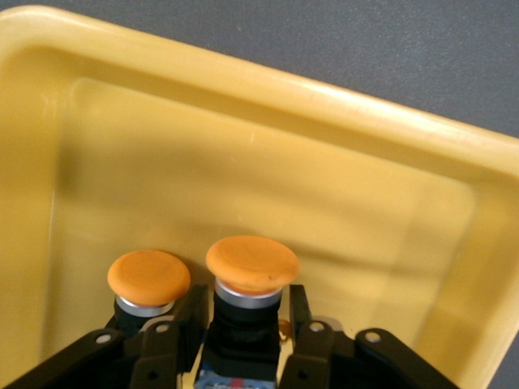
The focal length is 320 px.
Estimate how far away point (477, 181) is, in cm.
15.4
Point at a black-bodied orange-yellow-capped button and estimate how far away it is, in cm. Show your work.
Location: (252, 268)
Opposite edges: (206, 265), (299, 265)
Size in pixels = 299 - 206 = 93 px
Actual size ≈ 3.8 cm
Distance = focal length × actual size / size in pixels = 320 × 3.8 / 93 = 13.1 cm
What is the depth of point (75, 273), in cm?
18.0
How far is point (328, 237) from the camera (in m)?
0.170
